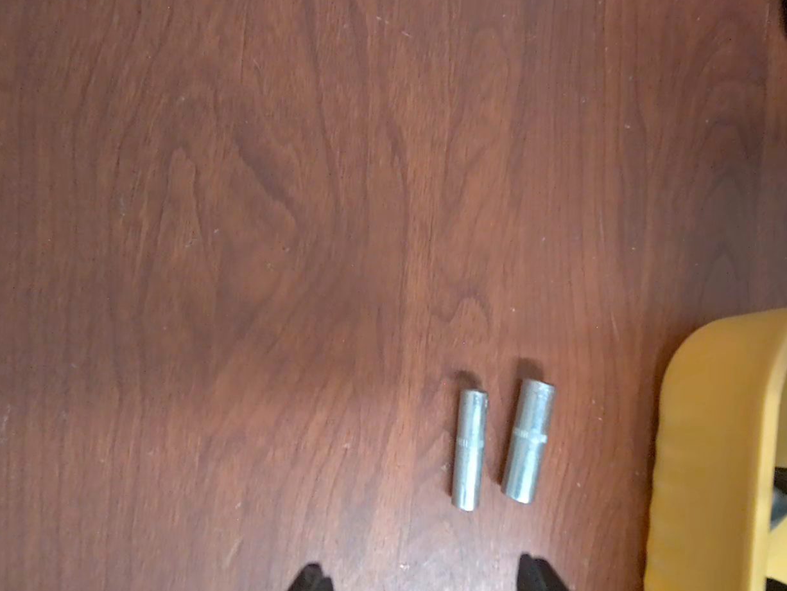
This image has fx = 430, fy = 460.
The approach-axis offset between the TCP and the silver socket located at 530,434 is 8.1 cm.
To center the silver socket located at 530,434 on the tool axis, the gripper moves 4.2 cm right and 3.4 cm down.
